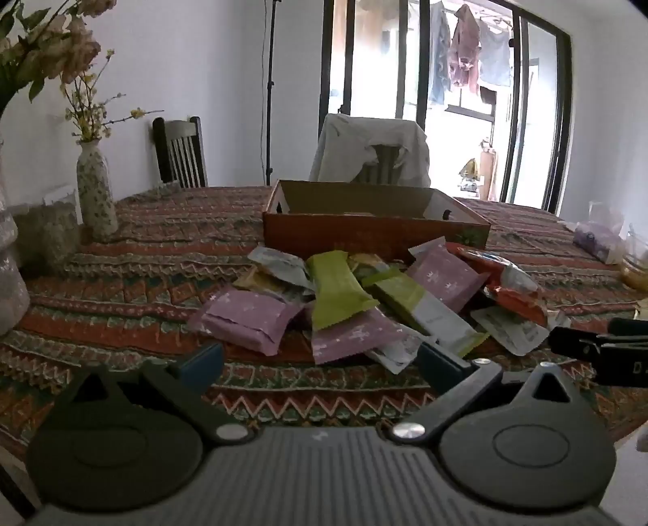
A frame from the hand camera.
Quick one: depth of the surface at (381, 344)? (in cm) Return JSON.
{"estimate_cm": 24.2}
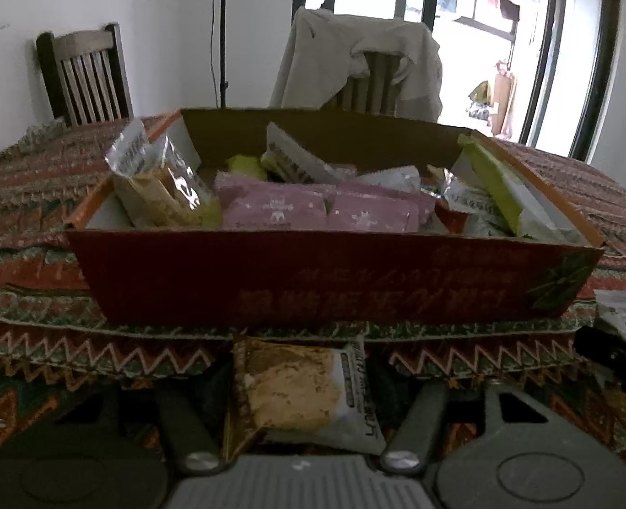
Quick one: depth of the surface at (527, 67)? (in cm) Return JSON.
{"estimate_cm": 278.1}
